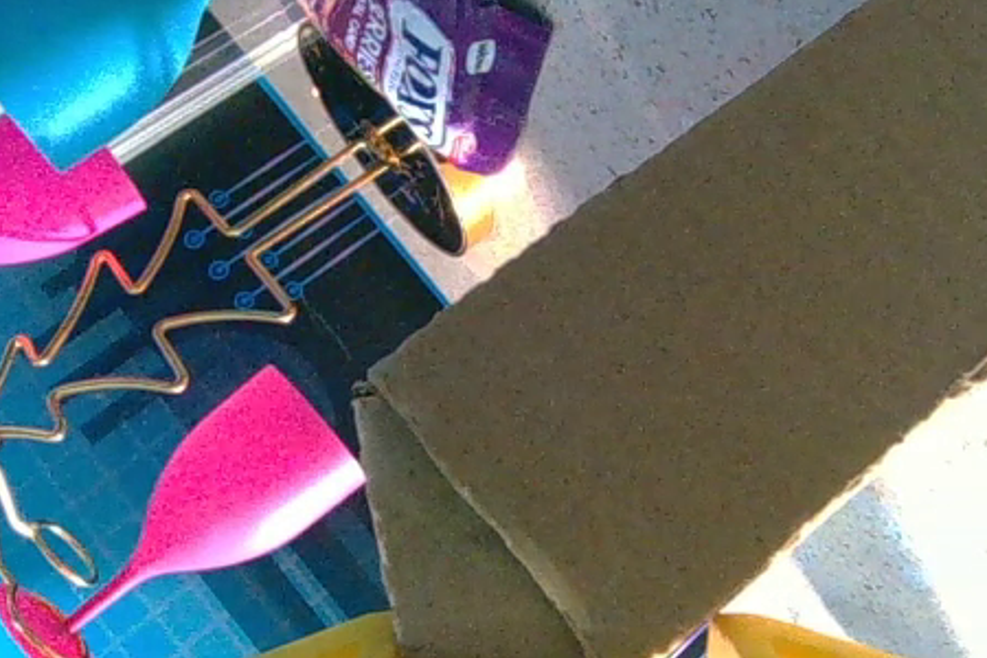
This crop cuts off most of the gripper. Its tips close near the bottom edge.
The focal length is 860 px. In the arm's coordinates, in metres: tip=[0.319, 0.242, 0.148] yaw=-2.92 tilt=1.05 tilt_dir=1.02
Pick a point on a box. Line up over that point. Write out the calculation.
Box: pixel (836, 288)
Spot straight below the gripper: right of the image
Gap right in the image ≈ -0.009 m
Gap up in the image ≈ 0.020 m
Image right, in the arm's axes = (cos(yaw), sin(yaw)) = (cos(-2.92), sin(-2.92)) = (-0.976, -0.220)
Image up, in the arm's axes = (-sin(yaw), cos(yaw)) = (0.220, -0.976)
Move = gap right * image right + gap up * image up = -0.009 * (-0.976, -0.220) + 0.020 * (0.220, -0.976) = (0.013, -0.018) m
Target = tip + move = (0.319, 0.242) + (0.013, -0.018) = (0.332, 0.224) m
Length of the move = sqrt(0.013^2 + (-0.018)^2) = 0.022 m
Lined up before moving (within 0.02 m)? 0.022 >= 0.02, so no
